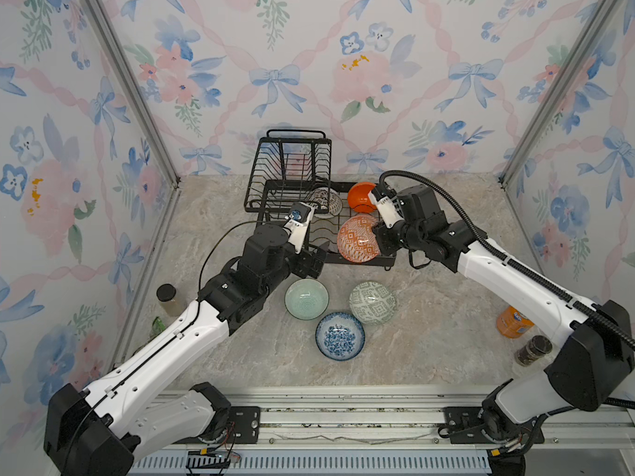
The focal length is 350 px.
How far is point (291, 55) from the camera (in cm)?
93.8
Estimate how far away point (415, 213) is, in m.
0.64
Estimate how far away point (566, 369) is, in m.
0.45
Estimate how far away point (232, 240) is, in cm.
106.9
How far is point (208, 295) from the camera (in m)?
0.53
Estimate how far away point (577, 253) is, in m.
0.93
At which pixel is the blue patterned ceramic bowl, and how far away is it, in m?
(340, 336), 0.871 m
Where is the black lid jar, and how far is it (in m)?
(166, 293), 0.846 m
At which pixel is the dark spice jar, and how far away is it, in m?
(530, 352), 0.786 m
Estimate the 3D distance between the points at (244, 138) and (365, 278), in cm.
59.1
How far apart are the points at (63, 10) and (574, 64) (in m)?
1.23
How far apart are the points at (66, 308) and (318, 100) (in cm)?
80.1
